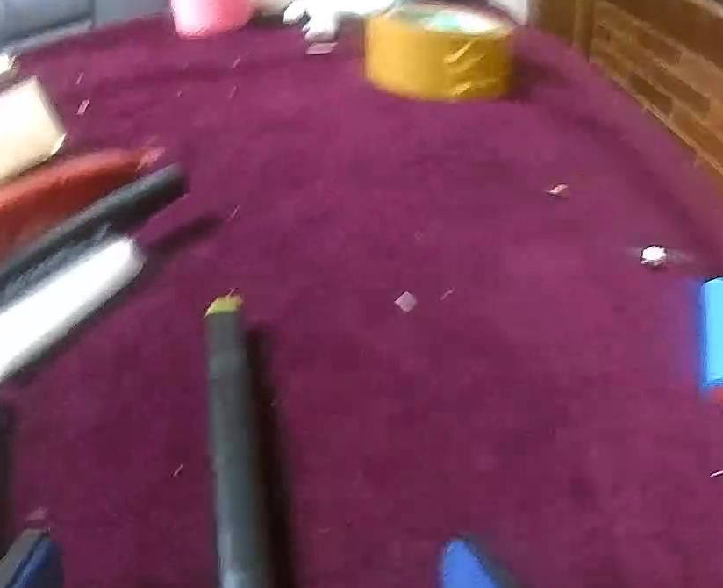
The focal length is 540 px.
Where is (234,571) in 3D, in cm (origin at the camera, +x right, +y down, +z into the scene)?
(-3.0, 6.9, 11.9)

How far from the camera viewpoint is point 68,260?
0.196 metres

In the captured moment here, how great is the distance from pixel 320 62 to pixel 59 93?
0.761 feet

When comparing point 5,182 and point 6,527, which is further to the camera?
point 5,182

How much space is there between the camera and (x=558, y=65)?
43.1 cm

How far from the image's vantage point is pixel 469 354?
0.628 feet

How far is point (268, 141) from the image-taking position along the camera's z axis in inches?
12.24

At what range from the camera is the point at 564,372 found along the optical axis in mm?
187

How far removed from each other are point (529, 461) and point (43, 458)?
159mm

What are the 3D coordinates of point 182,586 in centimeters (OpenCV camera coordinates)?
(-4.6, 7.8, 12.3)

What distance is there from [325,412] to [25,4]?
5.057 ft

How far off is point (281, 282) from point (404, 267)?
0.052 meters

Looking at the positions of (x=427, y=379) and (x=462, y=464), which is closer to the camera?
(x=462, y=464)

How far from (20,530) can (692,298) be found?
28.9 cm

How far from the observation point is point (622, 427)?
170 mm

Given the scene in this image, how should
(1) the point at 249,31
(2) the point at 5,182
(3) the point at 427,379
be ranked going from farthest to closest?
(1) the point at 249,31
(2) the point at 5,182
(3) the point at 427,379

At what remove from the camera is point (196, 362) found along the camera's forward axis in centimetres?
18.3

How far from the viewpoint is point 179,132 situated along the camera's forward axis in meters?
0.324

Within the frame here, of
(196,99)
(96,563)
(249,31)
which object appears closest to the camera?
(96,563)

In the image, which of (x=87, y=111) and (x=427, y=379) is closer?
(x=427, y=379)

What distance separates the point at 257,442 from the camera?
15.1cm

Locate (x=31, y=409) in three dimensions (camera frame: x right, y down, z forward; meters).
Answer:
(-0.117, 0.039, 0.163)

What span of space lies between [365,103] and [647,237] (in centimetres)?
20.1
